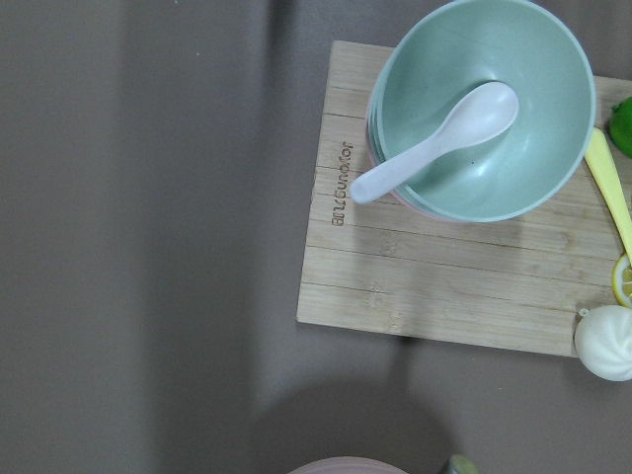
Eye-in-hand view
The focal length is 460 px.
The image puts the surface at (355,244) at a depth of 38 cm.
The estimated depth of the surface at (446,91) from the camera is 33 cm.
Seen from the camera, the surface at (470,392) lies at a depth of 39 cm.
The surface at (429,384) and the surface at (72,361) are 31 cm apart.
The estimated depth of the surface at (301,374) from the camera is 39 cm.
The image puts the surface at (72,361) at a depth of 39 cm.
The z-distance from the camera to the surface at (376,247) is 38 cm.
